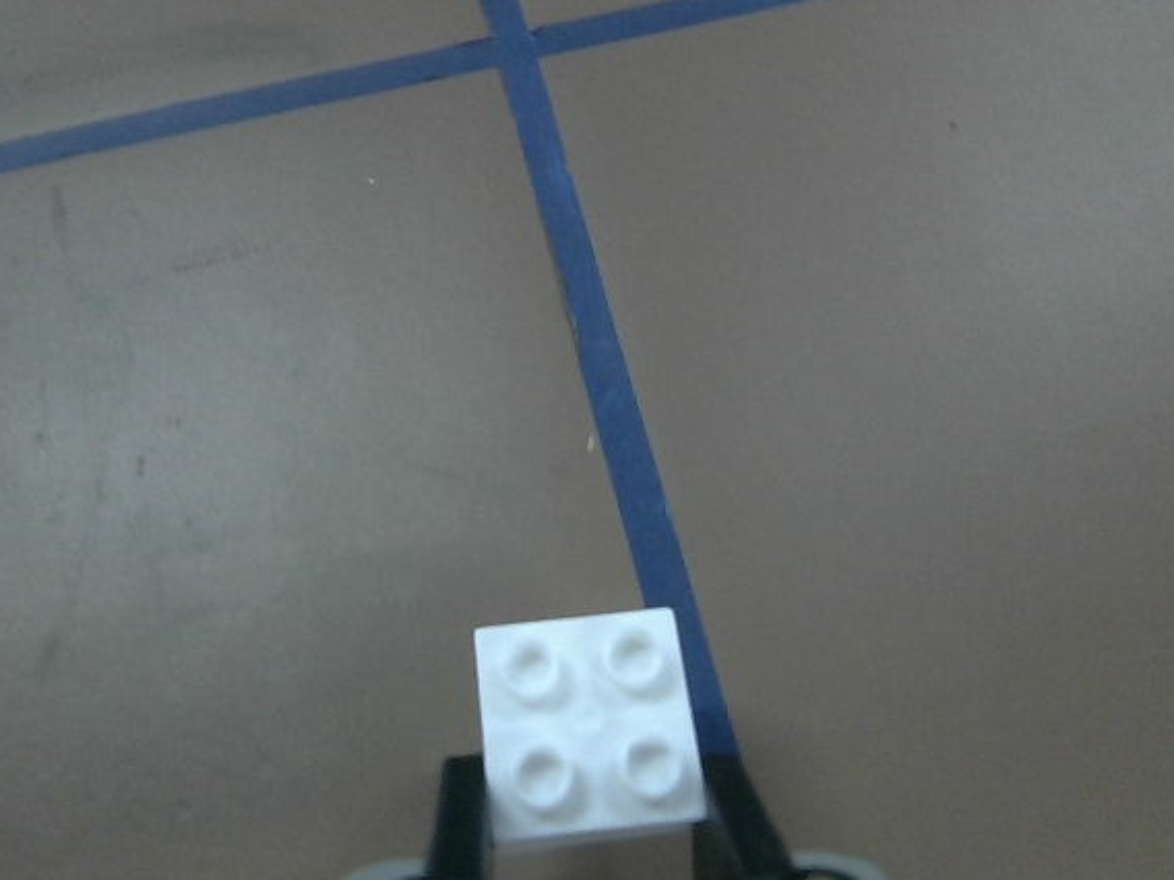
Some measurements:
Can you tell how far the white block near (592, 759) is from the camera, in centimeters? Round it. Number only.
14

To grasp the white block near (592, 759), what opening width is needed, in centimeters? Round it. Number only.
3

